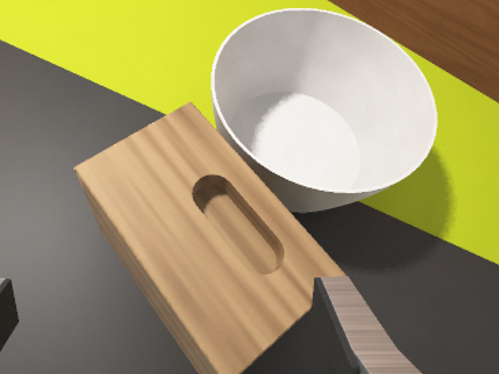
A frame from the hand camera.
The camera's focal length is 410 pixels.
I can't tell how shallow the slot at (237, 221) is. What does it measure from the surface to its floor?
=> Roughly 1.1 centimetres.
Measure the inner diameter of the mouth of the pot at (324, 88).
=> Roughly 11.0 centimetres.
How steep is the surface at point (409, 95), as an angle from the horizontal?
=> Roughly 80 deg.
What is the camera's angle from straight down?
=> Roughly 27 deg.
